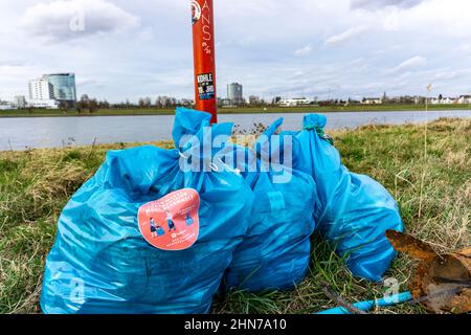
The depth of the round sticker at <172, 220> is 1.38 metres.
In this image, the depth of the spot at <283, 192> is roughly 1.65 metres.
The estimated depth of the blue garbage bag at <118, 243> from the camera is 1.38 metres.
The estimated depth of the spot at <203, 240> from the camera is 1.42 metres.
Along the camera's viewing axis, the pile of blue garbage bags at <214, 221> is 1.45 metres out.
Relative to the camera, the blue plastic pipe at <373, 304> sits at a depth of 1.63 metres.
The estimated depth of the spot at <284, 155> from the camera is 1.85 metres.
The depth of the spot at <102, 221> is 1.41 metres.
